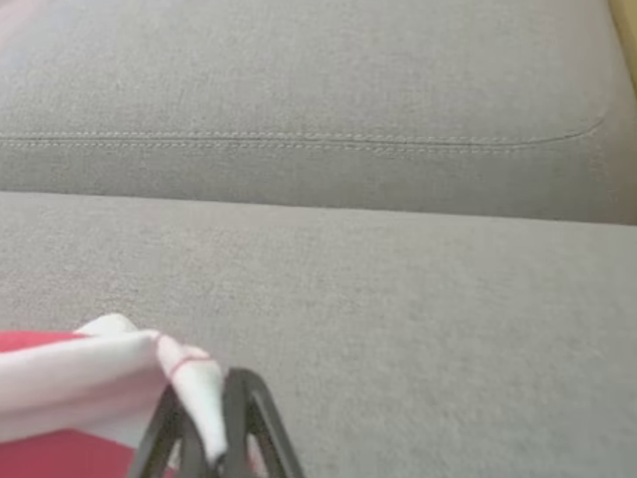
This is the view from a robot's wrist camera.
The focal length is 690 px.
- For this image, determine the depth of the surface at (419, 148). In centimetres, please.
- ~48.5 cm
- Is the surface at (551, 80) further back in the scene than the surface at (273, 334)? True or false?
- true
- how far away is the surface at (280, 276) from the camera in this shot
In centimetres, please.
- ~30.6 cm
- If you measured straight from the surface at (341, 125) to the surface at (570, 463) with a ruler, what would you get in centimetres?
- ~31.8 cm
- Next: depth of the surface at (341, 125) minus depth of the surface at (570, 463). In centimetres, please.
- ~27.5 cm
